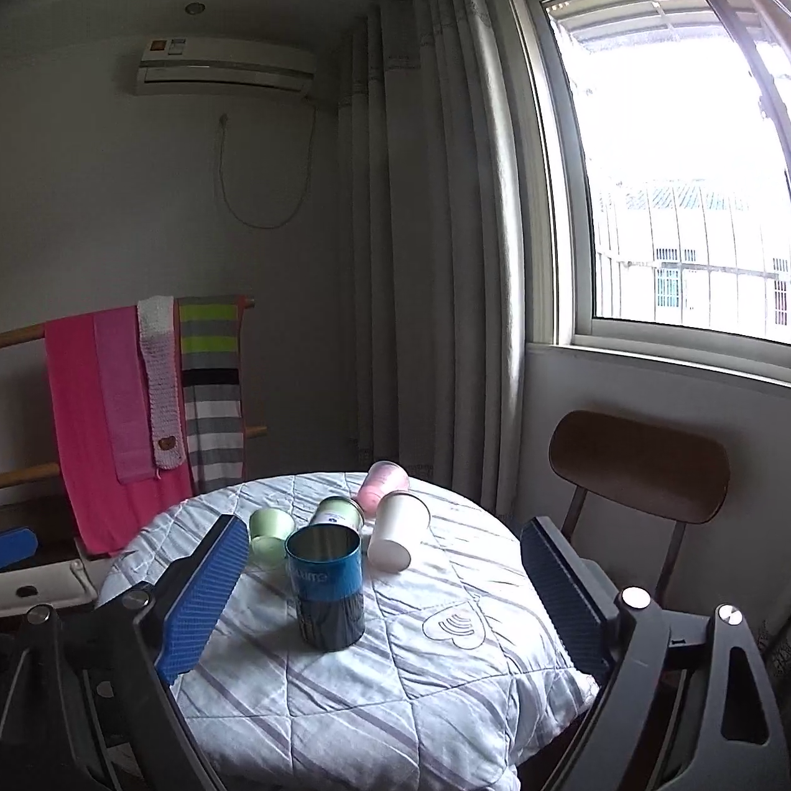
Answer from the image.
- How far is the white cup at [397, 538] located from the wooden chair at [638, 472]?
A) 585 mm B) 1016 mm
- A) 585 mm
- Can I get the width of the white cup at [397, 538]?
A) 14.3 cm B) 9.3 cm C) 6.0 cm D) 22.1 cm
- C) 6.0 cm
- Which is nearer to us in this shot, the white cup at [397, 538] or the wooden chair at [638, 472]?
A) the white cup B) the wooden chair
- A) the white cup
